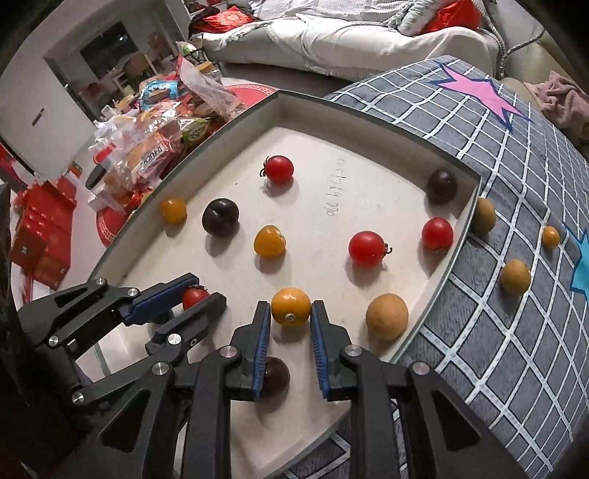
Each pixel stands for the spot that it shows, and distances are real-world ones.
the point at (310, 217) distance from the point at (348, 186): 40 millimeters
nearer item, the point at (146, 363) vs the point at (229, 326): the point at (146, 363)
the point at (217, 281) distance from lens: 155 millimeters
viewer distance to the point at (399, 139): 149 millimeters
the point at (141, 149) / the point at (217, 281) distance: 501 millimeters
